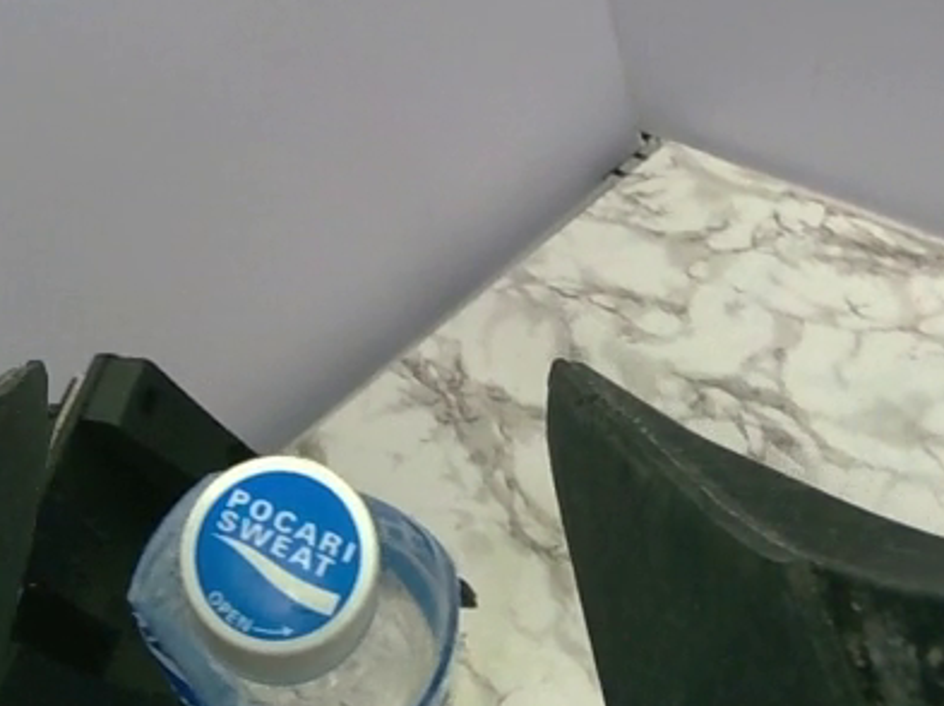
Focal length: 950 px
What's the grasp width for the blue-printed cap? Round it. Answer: 3 cm
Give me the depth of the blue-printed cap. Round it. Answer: 14 cm
